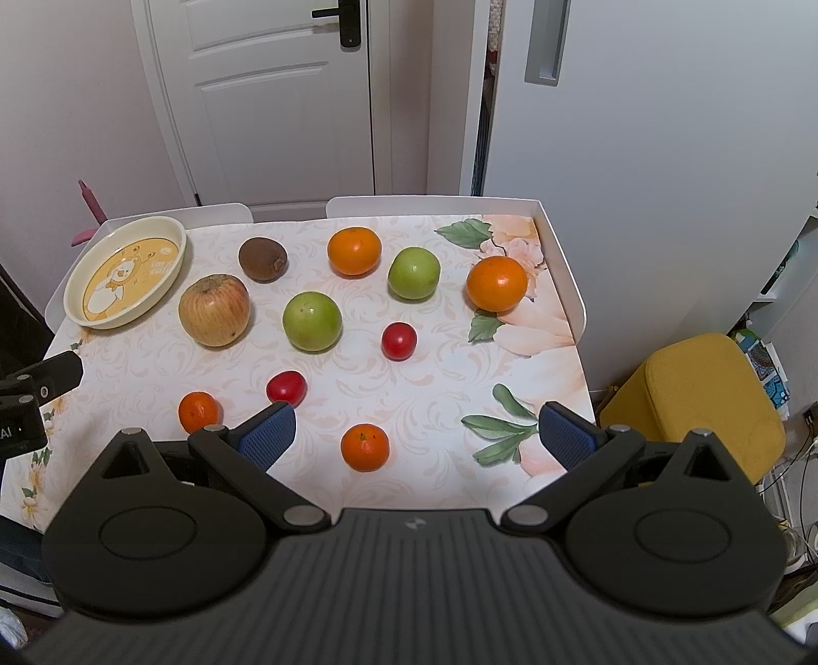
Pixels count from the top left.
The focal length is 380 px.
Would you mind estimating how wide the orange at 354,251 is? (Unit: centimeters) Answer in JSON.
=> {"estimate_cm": 5.8}
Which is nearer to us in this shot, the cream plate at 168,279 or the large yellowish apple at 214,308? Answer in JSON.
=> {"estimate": "large yellowish apple"}
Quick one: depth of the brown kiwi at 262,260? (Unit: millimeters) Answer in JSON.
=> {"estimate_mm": 395}
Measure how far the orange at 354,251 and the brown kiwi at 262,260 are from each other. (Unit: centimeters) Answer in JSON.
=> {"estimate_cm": 10.4}
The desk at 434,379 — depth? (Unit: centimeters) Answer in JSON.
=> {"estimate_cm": 33.6}
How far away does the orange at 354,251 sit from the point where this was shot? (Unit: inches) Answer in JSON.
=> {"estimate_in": 15.5}
